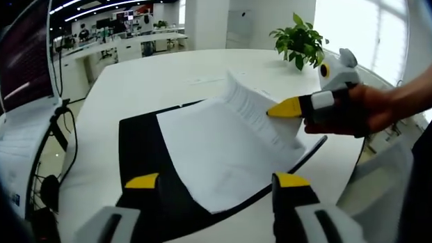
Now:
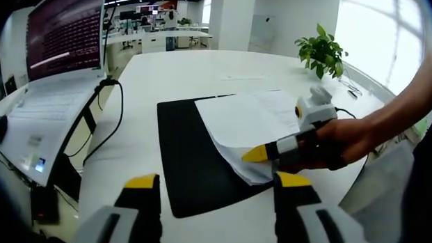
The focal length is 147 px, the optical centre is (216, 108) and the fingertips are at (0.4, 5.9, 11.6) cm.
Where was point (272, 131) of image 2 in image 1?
[242, 139]
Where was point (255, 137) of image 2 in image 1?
[221, 151]
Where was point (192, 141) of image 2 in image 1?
[151, 163]
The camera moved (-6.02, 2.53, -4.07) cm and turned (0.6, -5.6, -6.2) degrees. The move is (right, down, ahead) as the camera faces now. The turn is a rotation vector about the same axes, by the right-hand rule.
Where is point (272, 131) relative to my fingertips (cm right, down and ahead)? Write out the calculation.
Match in image 1: (242, 139)
Lens distortion: too large to triangulate
Depth ≈ 34.0 cm
Right of the camera ≈ 13.7 cm
Down from the camera ≈ 5.6 cm
From the fingertips = (right, down, depth) - fingertips = (13.7, 5.6, 34.0) - (0.4, 5.9, 11.6) = (13.3, -0.3, 22.4) cm
If I closed now, would that point be between the fingertips? no
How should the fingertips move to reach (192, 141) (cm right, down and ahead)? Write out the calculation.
Match in image 1: (151, 163)
Lens distortion: too large to triangulate
Depth ≈ 30.1 cm
Right of the camera ≈ -5.1 cm
Down from the camera ≈ 7.0 cm
From the fingertips = (right, down, depth) - fingertips = (-5.1, 7.0, 30.1) - (0.4, 5.9, 11.6) = (-5.5, 1.1, 18.5) cm
If I closed now, would that point be between the fingertips? no
